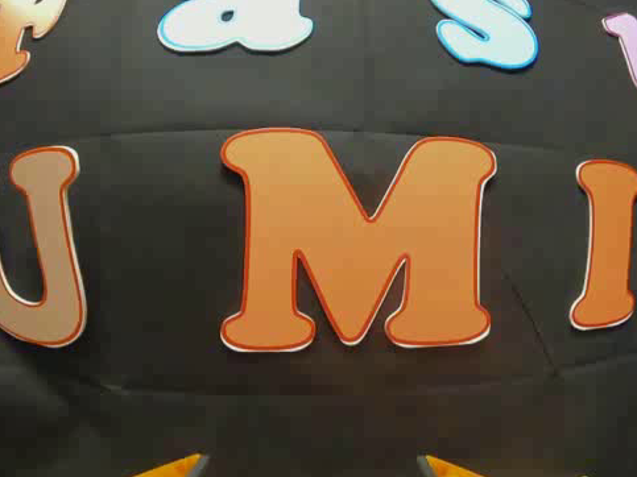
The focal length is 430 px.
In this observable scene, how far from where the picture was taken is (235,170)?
0.551 m

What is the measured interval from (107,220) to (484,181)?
20.93 inches

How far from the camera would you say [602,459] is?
55.2cm

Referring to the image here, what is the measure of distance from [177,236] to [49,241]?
0.183 metres

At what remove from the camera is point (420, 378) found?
22.46 inches

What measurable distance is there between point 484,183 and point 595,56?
44.2 cm

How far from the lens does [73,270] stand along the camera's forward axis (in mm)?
495

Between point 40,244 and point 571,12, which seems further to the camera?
point 571,12

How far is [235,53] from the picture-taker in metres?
0.574

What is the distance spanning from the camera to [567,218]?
56.7cm

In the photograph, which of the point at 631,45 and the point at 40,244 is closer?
the point at 40,244

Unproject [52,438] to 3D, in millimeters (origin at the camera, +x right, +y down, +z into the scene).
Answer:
(-458, 378, 539)

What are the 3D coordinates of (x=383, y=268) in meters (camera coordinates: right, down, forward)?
(0.086, 0.044, 0.555)

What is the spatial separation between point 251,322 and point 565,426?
0.552 metres

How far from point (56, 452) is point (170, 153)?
1.992ft

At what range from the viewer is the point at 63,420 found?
21.32 inches

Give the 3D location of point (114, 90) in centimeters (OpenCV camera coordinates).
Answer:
(-30.7, -26.2, 55.4)

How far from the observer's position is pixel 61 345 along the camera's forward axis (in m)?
0.526

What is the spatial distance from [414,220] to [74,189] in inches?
19.17

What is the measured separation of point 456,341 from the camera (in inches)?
22.11
